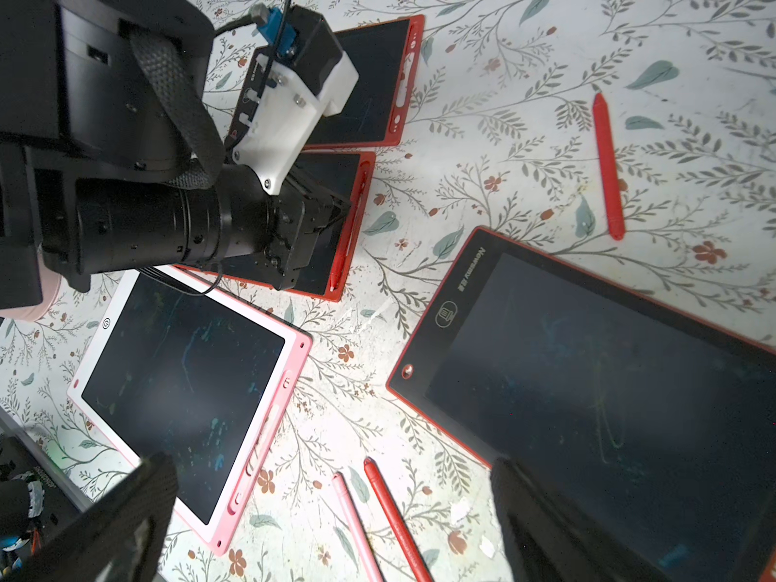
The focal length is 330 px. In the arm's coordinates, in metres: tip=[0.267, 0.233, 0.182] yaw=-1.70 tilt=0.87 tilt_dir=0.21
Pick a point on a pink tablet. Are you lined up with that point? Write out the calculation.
Pink tablet: pixel (184, 382)
Going straight down, the gripper lands at: (425, 435)
Error right in the picture ~ -0.237 m
Error up in the picture ~ 0.041 m
Picture right, in the arm's axes = (cos(yaw), sin(yaw)) = (cos(-1.70), sin(-1.70)) = (-0.129, -0.992)
Picture up, in the arm's axes = (-sin(yaw), cos(yaw)) = (0.992, -0.129)
Move = error right * picture right + error up * picture up = -0.237 * (-0.129, -0.992) + 0.041 * (0.992, -0.129) = (0.071, 0.230) m
New position = tip + move = (0.267, 0.233) + (0.071, 0.230) = (0.338, 0.463) m
Distance to move = sqrt(0.071**2 + 0.230**2) = 0.241 m
Lined up (within 0.02 m)? 0.241 >= 0.02, so no
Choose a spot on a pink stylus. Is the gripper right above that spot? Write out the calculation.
Pink stylus: pixel (355, 526)
Going straight down, the gripper lands at: (425, 435)
Error right in the picture ~ -0.056 m
Error up in the picture ~ -0.059 m
Picture right, in the arm's axes = (cos(yaw), sin(yaw)) = (cos(-1.70), sin(-1.70)) = (-0.129, -0.992)
Picture up, in the arm's axes = (-sin(yaw), cos(yaw)) = (0.992, -0.129)
Move = error right * picture right + error up * picture up = -0.056 * (-0.129, -0.992) + (-0.059) * (0.992, -0.129) = (-0.051, 0.063) m
New position = tip + move = (0.267, 0.233) + (-0.051, 0.063) = (0.216, 0.296) m
Distance to move = sqrt((-0.051)**2 + 0.063**2) = 0.081 m
Lined up (within 0.02 m)? 0.081 >= 0.02, so no
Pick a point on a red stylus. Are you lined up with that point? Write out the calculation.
Red stylus: pixel (601, 112)
Going straight down, the gripper lands at: (425, 435)
Error right in the picture ~ 0.153 m
Error up in the picture ~ 0.221 m
Picture right, in the arm's axes = (cos(yaw), sin(yaw)) = (cos(-1.70), sin(-1.70)) = (-0.129, -0.992)
Picture up, in the arm's axes = (-sin(yaw), cos(yaw)) = (0.992, -0.129)
Move = error right * picture right + error up * picture up = 0.153 * (-0.129, -0.992) + 0.221 * (0.992, -0.129) = (0.199, -0.180) m
New position = tip + move = (0.267, 0.233) + (0.199, -0.180) = (0.466, 0.053) m
Distance to move = sqrt(0.199**2 + (-0.180)**2) = 0.268 m
Lined up (within 0.02 m)? 0.268 >= 0.02, so no
